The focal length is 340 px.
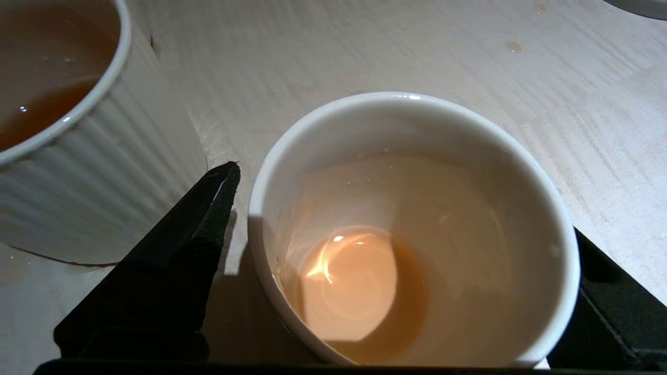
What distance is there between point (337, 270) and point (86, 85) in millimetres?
153

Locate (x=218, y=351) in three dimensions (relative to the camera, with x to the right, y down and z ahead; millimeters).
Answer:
(-56, 79, 165)

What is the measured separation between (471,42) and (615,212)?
162mm

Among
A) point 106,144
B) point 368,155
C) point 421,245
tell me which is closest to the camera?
point 106,144

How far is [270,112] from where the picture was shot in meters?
0.236

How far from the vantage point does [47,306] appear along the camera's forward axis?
171mm

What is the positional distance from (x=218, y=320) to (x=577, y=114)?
27.5 centimetres

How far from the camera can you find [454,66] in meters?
0.259

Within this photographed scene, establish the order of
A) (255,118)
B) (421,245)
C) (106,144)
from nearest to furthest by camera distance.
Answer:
(106,144), (421,245), (255,118)

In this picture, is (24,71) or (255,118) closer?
(24,71)

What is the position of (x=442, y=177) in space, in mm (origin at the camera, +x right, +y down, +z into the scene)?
(41, -5, 127)

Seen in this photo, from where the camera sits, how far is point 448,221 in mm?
135

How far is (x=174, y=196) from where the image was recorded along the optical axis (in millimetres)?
155

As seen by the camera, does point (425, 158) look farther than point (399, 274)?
No

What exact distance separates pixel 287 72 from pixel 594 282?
0.737ft

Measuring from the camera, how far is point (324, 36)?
10.63 inches

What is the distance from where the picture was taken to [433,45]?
0.884 ft

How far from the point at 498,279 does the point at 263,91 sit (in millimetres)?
198

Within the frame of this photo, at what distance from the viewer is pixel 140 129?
4.73 inches

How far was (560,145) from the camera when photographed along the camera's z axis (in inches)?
8.99

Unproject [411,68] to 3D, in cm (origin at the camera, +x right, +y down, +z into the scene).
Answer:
(6.1, -9.3, 25.7)

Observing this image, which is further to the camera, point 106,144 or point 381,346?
point 381,346

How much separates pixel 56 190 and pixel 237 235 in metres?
0.097
